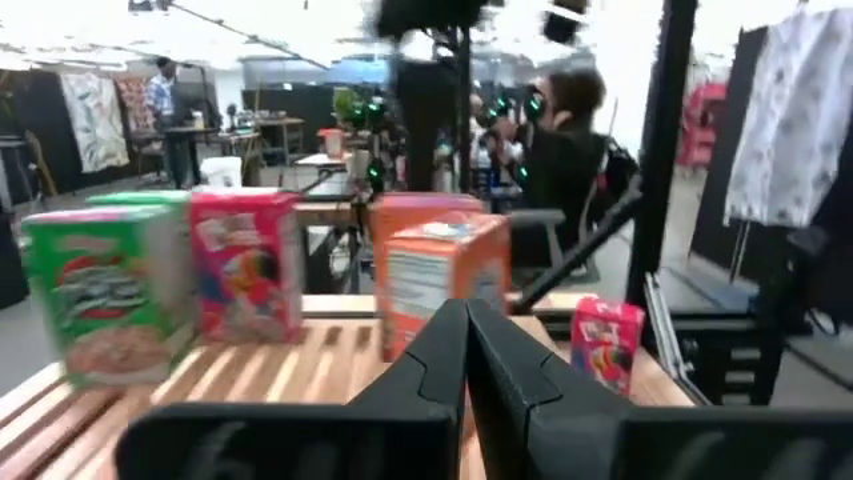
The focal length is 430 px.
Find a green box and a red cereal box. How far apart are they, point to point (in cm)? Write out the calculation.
Green box: at (104, 252), depth ≈ 28.3 cm
Red cereal box: at (247, 239), depth ≈ 34.1 cm
Gap across the image ≈ 7.1 cm
Depth gap = 34.1 − 28.3 = 5.8 cm
Straight-line distance = √(gap across the image² + depth gap²) = √(7.1² + 5.8²) = 9.2 cm
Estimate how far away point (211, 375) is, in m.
0.324
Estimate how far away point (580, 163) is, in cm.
184.0
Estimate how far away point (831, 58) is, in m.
2.307
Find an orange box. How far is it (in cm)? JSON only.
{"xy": [401, 211], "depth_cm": 29.9}
